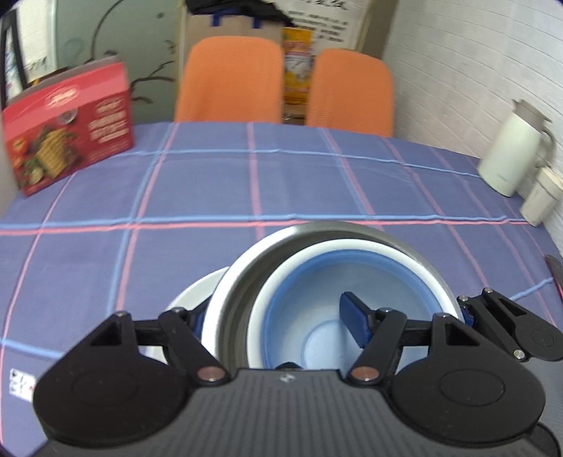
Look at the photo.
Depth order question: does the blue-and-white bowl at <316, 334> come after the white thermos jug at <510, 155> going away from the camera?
No.
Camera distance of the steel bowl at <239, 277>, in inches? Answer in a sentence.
In this image, the depth of the steel bowl at <239, 277> is roughly 4.4 in.
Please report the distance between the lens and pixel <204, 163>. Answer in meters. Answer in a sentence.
Relative to the camera, pixel <204, 163> sits at a depth of 0.366 m.
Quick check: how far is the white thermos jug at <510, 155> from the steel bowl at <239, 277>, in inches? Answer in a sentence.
Going straight from the white thermos jug at <510, 155> to the steel bowl at <239, 277> covers 27.1 in.
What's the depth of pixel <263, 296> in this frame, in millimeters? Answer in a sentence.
Looking through the camera, pixel <263, 296> is about 110 mm away.
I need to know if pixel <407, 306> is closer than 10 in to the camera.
Yes.
